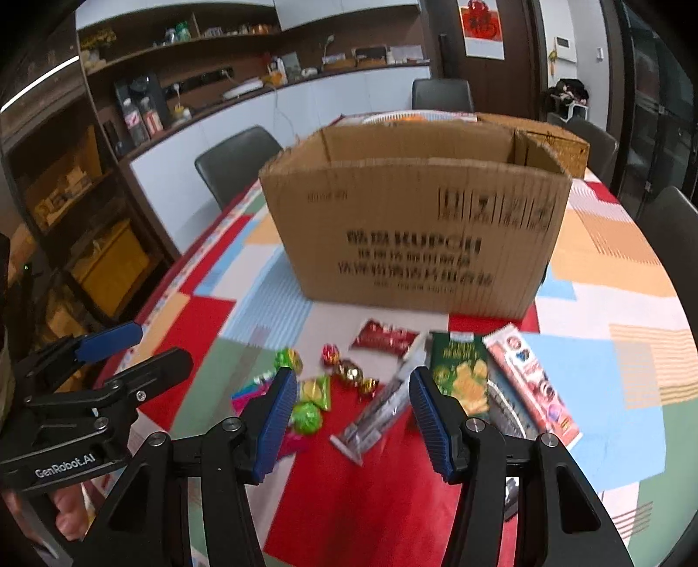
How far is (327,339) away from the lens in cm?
25.9

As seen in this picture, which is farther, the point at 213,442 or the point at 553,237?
the point at 553,237

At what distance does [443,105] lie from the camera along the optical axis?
123.6cm

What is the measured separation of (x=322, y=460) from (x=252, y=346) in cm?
14.3

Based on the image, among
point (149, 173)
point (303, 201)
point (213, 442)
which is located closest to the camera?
point (213, 442)

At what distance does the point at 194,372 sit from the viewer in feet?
0.850

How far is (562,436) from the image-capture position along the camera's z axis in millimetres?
143

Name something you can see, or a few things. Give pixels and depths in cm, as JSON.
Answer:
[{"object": "red packet", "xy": [384, 338], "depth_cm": 23.1}, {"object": "silver wrapper", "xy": [375, 419], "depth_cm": 18.6}, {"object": "green chip bag", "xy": [463, 375], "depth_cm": 18.3}, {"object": "white-red pack", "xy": [532, 384], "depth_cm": 17.0}]

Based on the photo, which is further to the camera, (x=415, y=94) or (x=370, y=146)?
(x=415, y=94)

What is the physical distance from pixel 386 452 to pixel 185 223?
3.628 ft

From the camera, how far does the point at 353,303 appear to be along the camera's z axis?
275mm

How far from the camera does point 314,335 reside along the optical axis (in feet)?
0.868

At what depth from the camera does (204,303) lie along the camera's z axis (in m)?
0.331

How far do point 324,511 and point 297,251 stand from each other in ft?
0.719

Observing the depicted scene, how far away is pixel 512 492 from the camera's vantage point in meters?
0.123

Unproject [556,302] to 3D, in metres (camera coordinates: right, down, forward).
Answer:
(0.220, 0.002, 0.230)

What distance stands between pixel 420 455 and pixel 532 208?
0.191m

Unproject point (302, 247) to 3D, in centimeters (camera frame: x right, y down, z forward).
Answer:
(-4.4, -4.6, 23.0)
